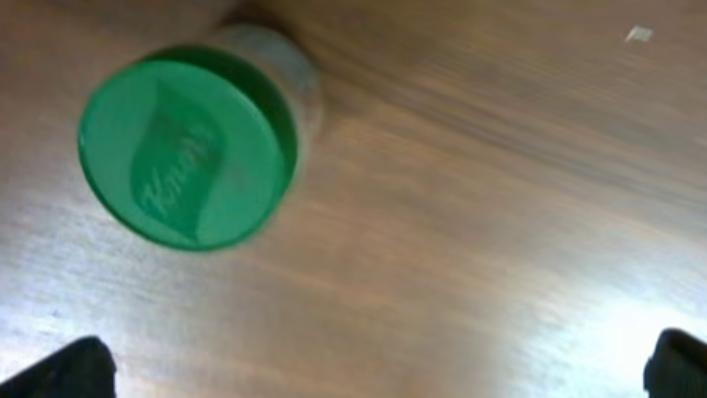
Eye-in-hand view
What's the distance from my viewpoint to the spot at pixel (313,95)?
=> 0.224 m.
The spot at pixel (313,95) is how far from the spot at pixel (417,173)?
=> 0.065 m.
From the spot at pixel (386,50), how far is the spot at pixel (219,131)?
=> 0.097 m.
quick check: the spot at pixel (219,131) or the spot at pixel (487,352) closer to cam?
=> The spot at pixel (219,131).
From the camera's point of view, is the spot at pixel (417,173) or the spot at pixel (344,359) farther away?
=> The spot at pixel (344,359).
